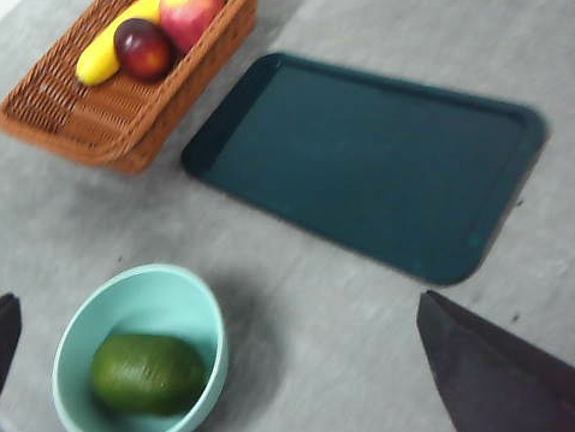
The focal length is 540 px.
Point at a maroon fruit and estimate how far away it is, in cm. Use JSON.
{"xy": [143, 46], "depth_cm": 53.9}
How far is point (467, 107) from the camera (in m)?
0.43
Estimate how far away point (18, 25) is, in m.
0.78
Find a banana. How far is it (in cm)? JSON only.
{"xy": [100, 58], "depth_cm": 57.3}
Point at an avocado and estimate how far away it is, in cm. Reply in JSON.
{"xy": [146, 372], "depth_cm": 34.2}
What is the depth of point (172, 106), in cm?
51.3
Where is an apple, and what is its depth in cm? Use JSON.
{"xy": [189, 9], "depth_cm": 53.0}
